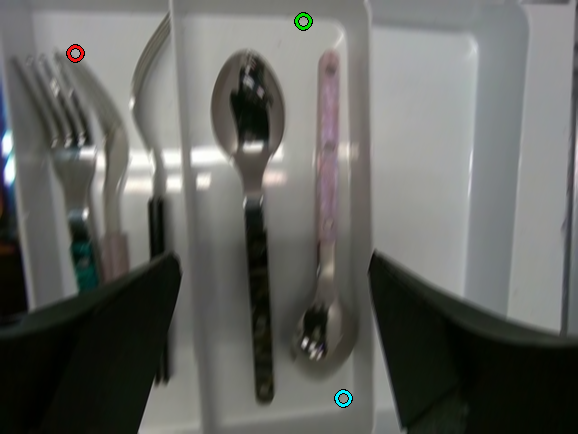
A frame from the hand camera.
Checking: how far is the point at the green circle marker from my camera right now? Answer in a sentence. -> The camera depth at the point at the green circle marker is 21.4 centimetres.
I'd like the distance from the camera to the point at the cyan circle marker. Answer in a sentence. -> Relative to the camera, the point at the cyan circle marker sits at a depth of 24.7 centimetres.
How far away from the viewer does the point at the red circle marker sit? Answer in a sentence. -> The distance between the lens and the point at the red circle marker is 19.6 centimetres.
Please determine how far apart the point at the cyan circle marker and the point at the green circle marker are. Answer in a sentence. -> The point at the cyan circle marker and the point at the green circle marker are 25.0 centimetres apart.
